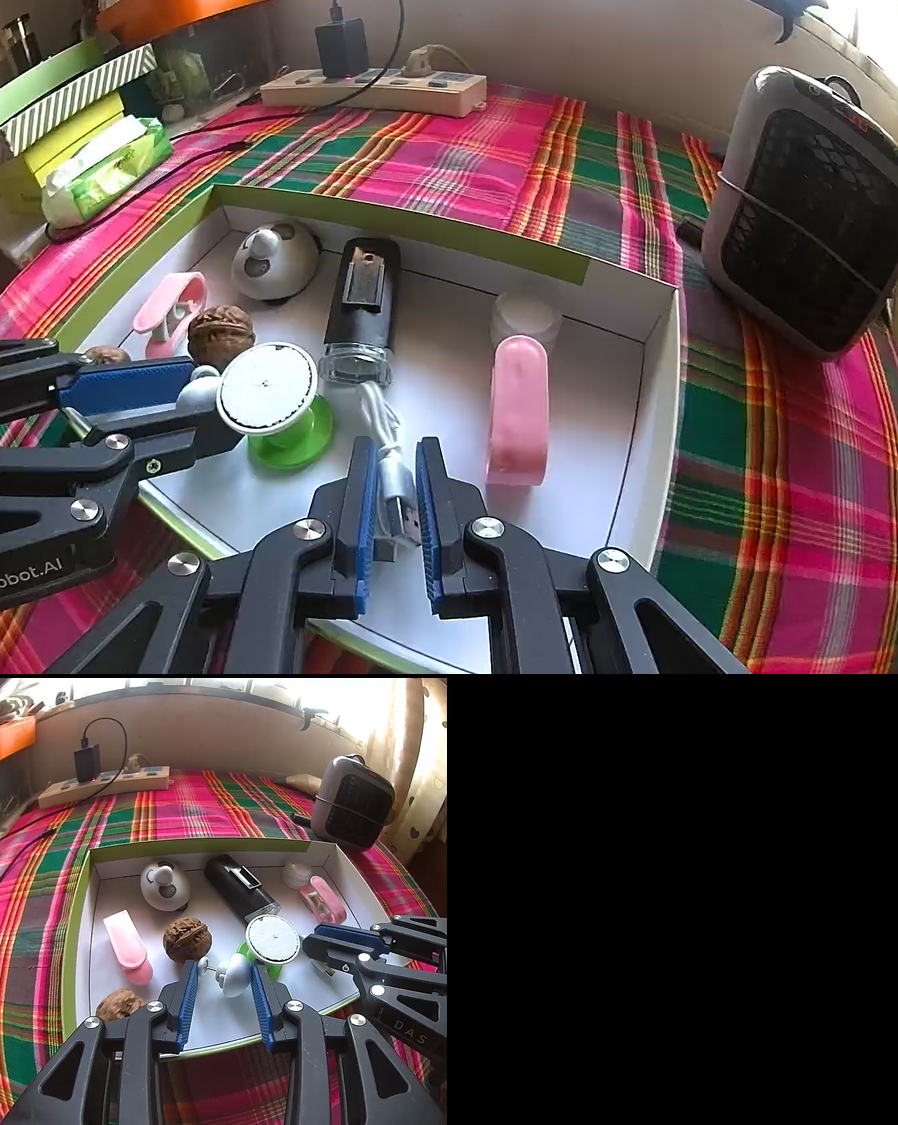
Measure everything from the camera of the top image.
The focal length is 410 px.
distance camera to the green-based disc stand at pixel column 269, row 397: 119 mm
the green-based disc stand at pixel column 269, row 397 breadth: 29 mm
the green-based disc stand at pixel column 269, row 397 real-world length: 44 mm
